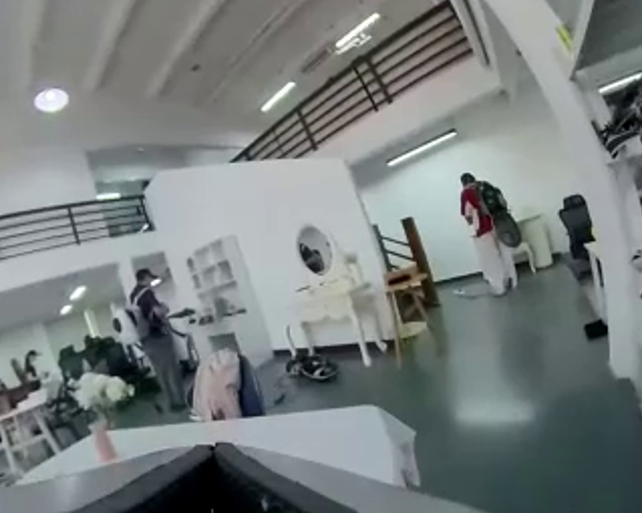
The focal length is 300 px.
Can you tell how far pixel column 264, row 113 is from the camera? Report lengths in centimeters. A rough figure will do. Its depth is about 892 centimeters.
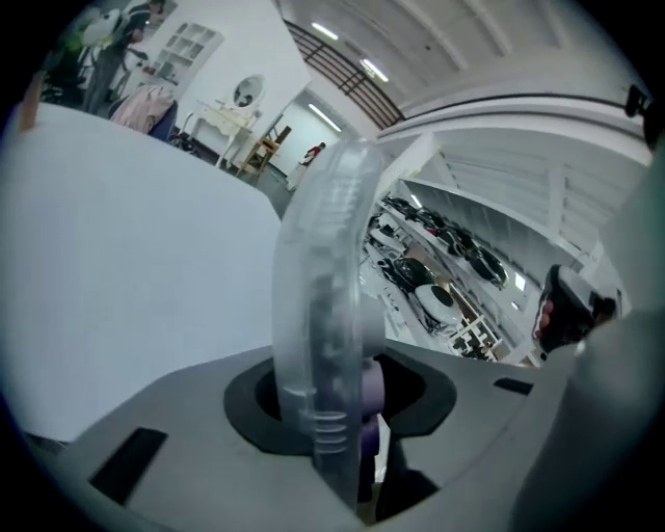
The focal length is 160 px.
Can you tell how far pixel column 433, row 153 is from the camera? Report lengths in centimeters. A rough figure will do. Its depth is about 168 centimeters.
